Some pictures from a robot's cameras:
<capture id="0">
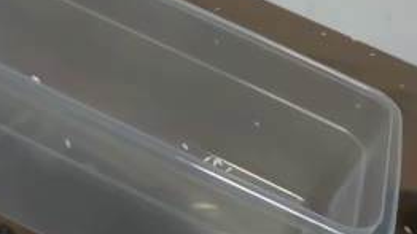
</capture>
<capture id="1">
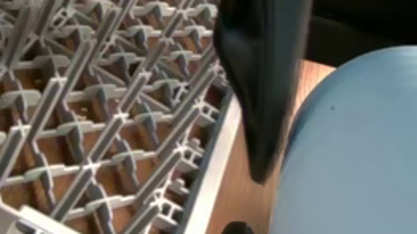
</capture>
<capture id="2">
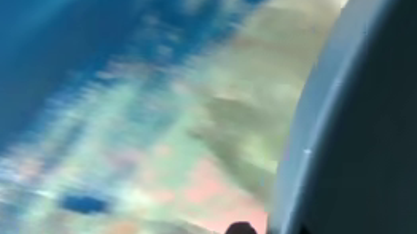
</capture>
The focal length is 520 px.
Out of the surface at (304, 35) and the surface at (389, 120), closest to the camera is the surface at (389, 120).
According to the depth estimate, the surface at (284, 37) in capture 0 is 21.6 inches from the camera.
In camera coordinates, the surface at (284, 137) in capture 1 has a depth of 4.4 inches.
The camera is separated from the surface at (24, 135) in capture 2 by 22.9 inches.
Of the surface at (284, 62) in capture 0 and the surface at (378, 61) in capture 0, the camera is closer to the surface at (284, 62) in capture 0.
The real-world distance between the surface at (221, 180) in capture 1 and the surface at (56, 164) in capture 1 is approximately 6.0 inches.
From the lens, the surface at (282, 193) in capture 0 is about 14.0 inches away.
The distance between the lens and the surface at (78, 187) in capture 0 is 10.0 inches.
